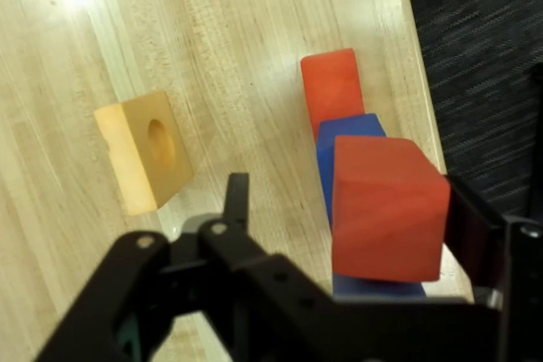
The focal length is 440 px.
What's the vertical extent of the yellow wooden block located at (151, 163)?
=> It stands 7.9 centimetres high.
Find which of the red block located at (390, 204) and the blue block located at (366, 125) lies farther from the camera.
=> The blue block is further away.
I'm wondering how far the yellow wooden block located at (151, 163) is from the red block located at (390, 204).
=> About 18.9 centimetres apart.
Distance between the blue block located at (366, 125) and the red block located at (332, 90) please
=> 5.3 centimetres
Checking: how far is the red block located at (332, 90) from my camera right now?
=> Approximately 28.5 centimetres.
